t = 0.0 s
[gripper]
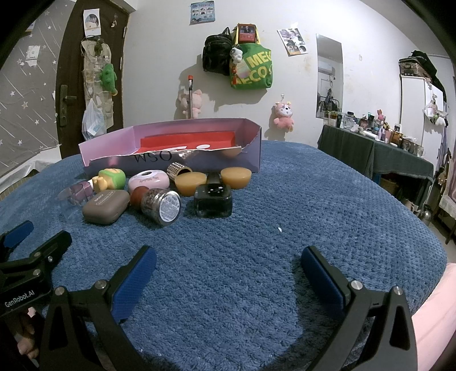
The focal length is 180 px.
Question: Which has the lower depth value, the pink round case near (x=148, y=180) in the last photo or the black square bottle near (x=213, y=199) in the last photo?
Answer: The closer one is the black square bottle.

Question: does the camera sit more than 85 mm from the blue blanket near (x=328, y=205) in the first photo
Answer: yep

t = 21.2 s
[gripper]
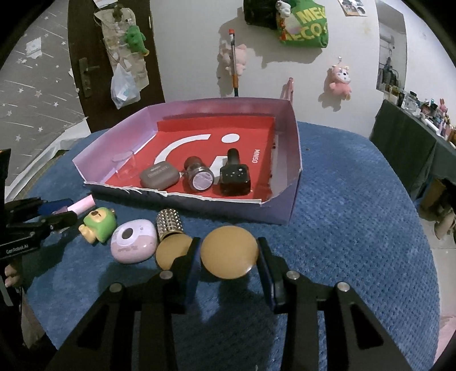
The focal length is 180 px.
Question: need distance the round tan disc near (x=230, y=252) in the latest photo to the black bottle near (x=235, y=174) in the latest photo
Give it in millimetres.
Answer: Just about 106 mm.

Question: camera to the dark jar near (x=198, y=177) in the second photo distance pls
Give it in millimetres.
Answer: It's roughly 196 mm from the lens.

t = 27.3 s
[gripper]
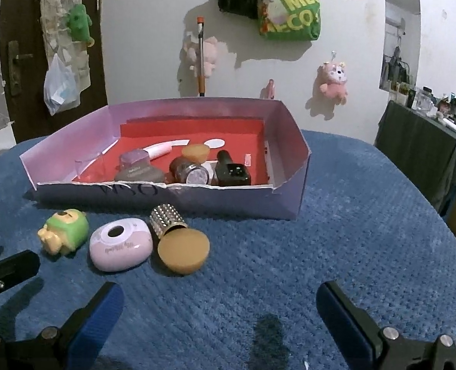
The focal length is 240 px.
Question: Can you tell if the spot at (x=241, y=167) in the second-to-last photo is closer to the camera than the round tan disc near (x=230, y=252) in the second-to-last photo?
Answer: nope

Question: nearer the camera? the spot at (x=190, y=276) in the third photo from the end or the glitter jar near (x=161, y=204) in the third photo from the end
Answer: The spot at (x=190, y=276) in the third photo from the end.

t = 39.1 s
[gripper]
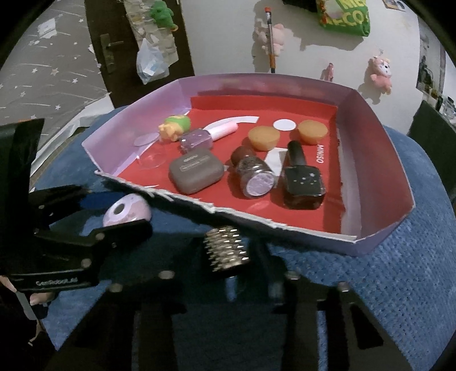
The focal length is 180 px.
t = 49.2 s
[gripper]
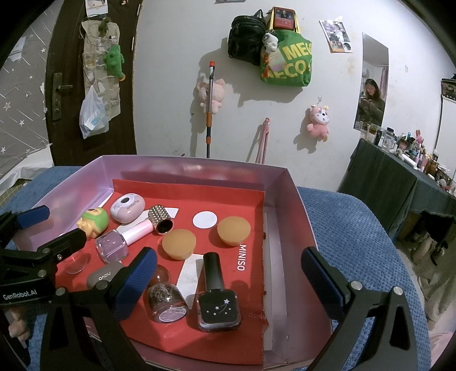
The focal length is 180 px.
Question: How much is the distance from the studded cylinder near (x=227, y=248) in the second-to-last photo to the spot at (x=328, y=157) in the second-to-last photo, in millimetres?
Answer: That's roughly 152 mm.

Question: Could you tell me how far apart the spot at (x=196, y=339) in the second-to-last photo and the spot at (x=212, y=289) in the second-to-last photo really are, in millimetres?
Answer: The distance is about 39 mm.

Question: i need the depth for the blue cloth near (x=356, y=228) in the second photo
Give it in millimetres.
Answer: Looks like 151 mm.

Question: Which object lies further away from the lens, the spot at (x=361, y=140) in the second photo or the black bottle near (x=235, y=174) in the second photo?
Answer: It's the spot at (x=361, y=140) in the second photo.

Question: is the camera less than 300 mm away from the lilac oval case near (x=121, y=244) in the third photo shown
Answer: yep

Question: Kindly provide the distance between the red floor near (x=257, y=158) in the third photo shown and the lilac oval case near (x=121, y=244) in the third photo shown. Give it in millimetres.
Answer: Somewhere around 214 mm.

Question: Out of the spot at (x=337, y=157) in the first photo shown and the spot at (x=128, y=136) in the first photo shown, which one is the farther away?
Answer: Farther: the spot at (x=337, y=157) in the first photo shown

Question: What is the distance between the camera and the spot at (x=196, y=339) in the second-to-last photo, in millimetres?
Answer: About 87 mm.

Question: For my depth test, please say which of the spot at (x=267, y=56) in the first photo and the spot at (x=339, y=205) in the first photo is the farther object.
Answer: The spot at (x=267, y=56) in the first photo lies farther out.

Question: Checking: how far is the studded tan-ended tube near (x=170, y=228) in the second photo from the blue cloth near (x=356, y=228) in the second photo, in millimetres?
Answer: 191 mm

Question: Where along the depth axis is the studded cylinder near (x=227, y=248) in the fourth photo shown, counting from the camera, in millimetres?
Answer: Roughly 107 mm.

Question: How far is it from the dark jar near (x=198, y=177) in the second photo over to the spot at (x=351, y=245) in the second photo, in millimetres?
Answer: Close to 181 mm.

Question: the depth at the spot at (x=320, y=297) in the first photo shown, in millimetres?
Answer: Roughly 74 mm.

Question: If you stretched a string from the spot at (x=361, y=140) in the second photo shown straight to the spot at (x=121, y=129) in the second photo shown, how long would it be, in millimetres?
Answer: Around 523 mm, point to point.

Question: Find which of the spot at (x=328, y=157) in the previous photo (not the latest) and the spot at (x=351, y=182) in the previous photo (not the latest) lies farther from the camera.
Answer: The spot at (x=328, y=157) in the previous photo (not the latest) sits farther back.

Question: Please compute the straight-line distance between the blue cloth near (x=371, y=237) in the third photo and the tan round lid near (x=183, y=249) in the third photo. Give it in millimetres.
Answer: Just about 173 mm.

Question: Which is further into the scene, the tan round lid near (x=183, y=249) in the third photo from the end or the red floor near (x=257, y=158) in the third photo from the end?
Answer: The red floor sits farther back.

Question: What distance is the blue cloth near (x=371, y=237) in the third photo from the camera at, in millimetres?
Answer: Roughly 190 mm.

